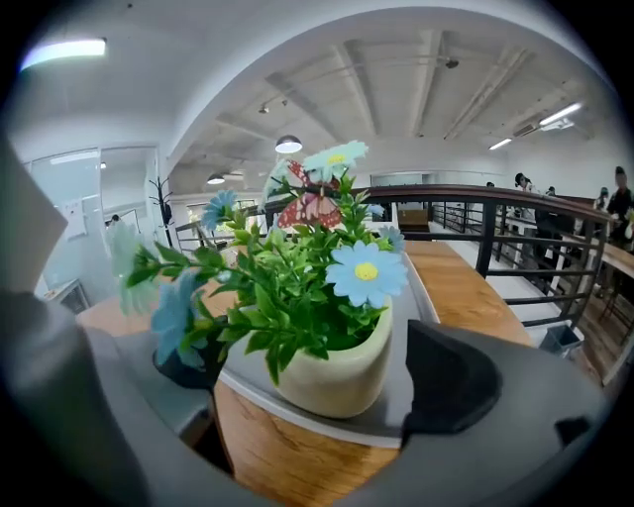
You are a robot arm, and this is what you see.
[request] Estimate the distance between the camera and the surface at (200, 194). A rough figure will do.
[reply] 450 cm
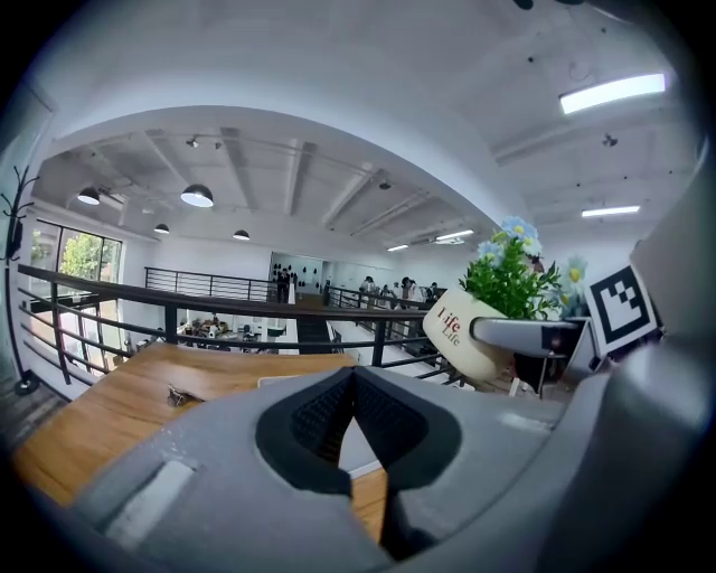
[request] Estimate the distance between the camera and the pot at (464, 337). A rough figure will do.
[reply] 16 cm
